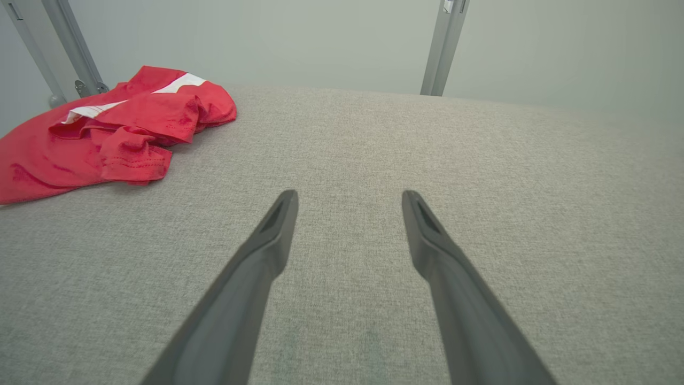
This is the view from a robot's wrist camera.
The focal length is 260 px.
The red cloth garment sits 22.7 centimetres from the camera.
